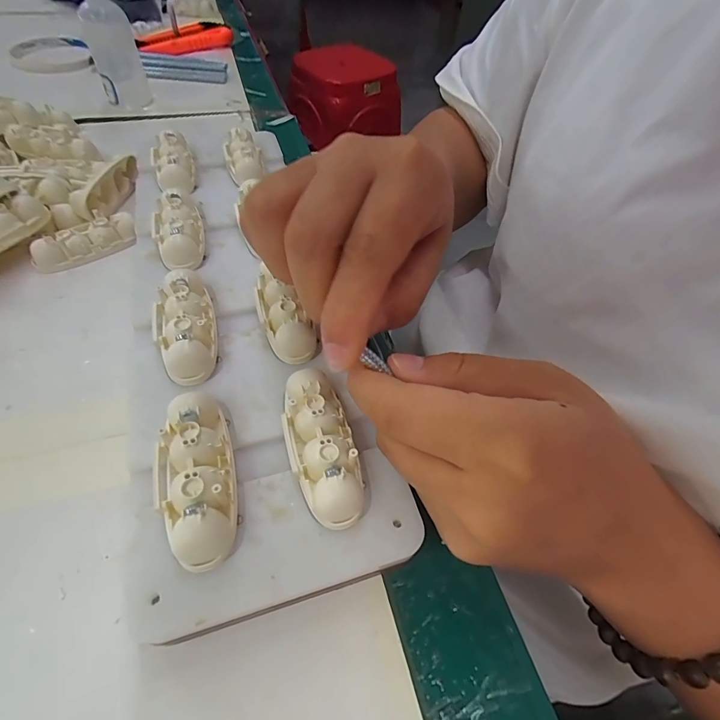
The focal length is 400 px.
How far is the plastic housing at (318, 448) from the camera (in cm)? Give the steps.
Edge pixels: (297, 371), (347, 527)
True span across the line of sight ≈ 6.3 cm
Apparent span = √((347 − 297)² + (527 − 371)²) = 164 px
Distance from the camera = focal length × true span / apparent span = 400 × 6.3 / 164 = 15.4 cm
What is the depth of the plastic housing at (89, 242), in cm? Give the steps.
Edge pixels: (31, 262), (134, 225)
True span across the line of sight ≈ 6.7 cm
Apparent span = √((134 − 31)² + (262 − 225)²) = 109 px
Distance from the camera = focal length × true span / apparent span = 400 × 6.7 / 109 = 24.6 cm
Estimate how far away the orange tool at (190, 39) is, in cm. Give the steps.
Edge pixels: (137, 47), (232, 31)
True span across the line of sight ≈ 10.9 cm
Apparent span = √((232 − 137)² + (47 − 31)²) = 96 px
Distance from the camera = focal length × true span / apparent span = 400 × 10.9 / 96 = 45.4 cm
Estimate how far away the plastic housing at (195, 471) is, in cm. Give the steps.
Edge pixels: (189, 392), (202, 571)
True span across the line of sight ≈ 6.4 cm
Apparent span = √((202 − 189)² + (571 − 392)²) = 179 px
Distance from the camera = focal length × true span / apparent span = 400 × 6.4 / 179 = 14.3 cm
